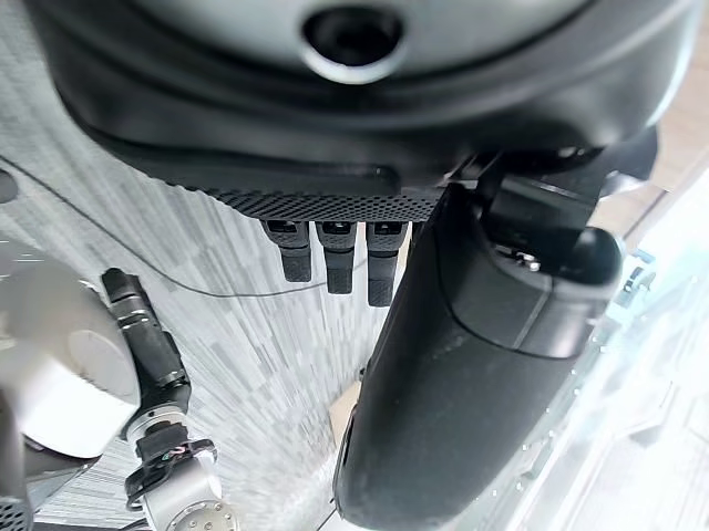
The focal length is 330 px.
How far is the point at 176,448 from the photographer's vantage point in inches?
12.49

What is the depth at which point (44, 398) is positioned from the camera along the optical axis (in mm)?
181

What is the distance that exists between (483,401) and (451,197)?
0.129 feet

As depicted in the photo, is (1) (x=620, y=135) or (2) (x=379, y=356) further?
(2) (x=379, y=356)

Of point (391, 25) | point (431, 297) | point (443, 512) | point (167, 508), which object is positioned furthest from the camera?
point (167, 508)

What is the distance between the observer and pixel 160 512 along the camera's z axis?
285 millimetres

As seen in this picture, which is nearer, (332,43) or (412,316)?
(332,43)

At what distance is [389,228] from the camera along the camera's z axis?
0.435 ft

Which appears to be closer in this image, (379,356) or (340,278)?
(379,356)

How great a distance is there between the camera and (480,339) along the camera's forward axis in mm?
60

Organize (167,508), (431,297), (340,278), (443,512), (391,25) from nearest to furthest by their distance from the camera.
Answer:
(391,25) < (431,297) < (443,512) < (340,278) < (167,508)

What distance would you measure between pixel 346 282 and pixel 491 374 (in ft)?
0.45

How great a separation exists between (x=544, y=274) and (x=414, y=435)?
0.04 meters

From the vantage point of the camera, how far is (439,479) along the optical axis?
0.269ft

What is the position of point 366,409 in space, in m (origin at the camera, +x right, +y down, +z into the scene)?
(-0.001, 0.033, 0.084)

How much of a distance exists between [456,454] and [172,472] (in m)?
0.33

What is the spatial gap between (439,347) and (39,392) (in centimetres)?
22.8

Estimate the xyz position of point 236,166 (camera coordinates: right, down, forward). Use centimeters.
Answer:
(-2.3, -1.9, 5.7)

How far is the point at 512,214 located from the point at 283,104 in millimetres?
40

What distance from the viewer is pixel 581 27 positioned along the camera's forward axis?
4.0 cm

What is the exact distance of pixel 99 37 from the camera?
0.132ft

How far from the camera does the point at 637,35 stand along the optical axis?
0.04 metres

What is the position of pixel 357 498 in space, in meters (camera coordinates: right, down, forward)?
(-0.004, 0.065, 0.099)
